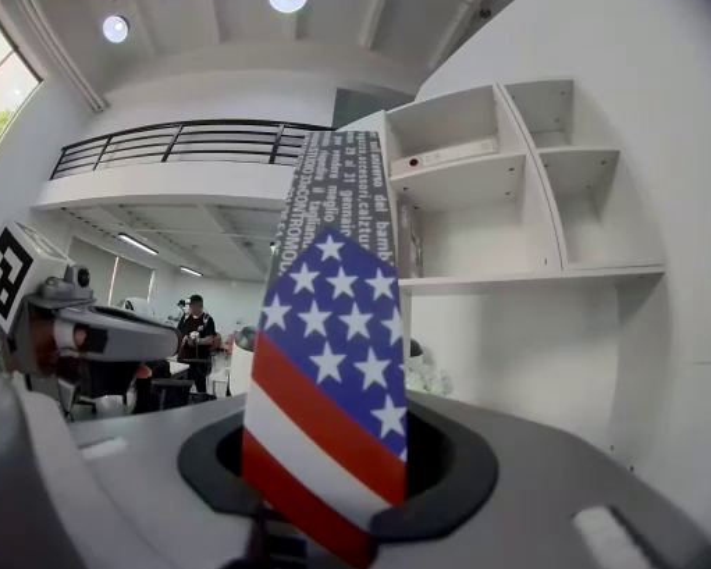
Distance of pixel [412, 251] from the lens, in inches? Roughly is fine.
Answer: 25 in
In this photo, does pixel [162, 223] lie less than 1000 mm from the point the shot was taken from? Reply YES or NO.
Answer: NO
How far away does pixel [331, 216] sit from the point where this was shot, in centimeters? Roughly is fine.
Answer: 8 cm
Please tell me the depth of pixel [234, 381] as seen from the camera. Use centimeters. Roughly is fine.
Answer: 102 cm
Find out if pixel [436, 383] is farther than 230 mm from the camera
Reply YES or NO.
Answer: YES
